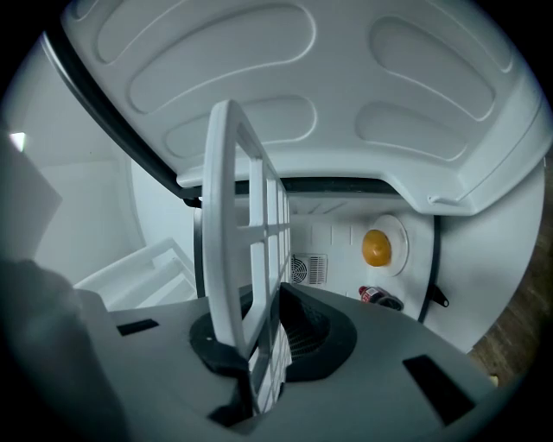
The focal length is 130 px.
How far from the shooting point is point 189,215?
0.748m

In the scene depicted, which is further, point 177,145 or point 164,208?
point 164,208

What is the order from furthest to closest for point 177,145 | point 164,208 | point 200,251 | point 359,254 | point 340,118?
point 164,208 > point 359,254 > point 200,251 > point 177,145 > point 340,118

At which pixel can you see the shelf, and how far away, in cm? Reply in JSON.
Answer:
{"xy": [222, 258], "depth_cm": 3.9}

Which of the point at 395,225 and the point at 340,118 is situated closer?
the point at 340,118

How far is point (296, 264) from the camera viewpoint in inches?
15.02

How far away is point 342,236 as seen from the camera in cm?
36.4

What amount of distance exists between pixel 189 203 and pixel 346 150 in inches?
9.40

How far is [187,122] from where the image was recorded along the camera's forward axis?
0.078 m

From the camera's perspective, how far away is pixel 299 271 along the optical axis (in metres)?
0.379

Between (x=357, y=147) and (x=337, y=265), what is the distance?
0.361 meters

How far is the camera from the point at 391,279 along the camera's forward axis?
230 millimetres

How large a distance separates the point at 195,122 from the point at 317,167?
106 mm

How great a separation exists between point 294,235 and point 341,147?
1.030 feet

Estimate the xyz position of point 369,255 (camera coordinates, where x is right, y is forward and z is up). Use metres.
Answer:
(0.216, 0.262, -0.085)

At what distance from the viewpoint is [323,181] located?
121mm

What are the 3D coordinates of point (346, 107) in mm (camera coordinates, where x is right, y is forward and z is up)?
(48, 66, 76)

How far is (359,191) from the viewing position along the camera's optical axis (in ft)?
0.389
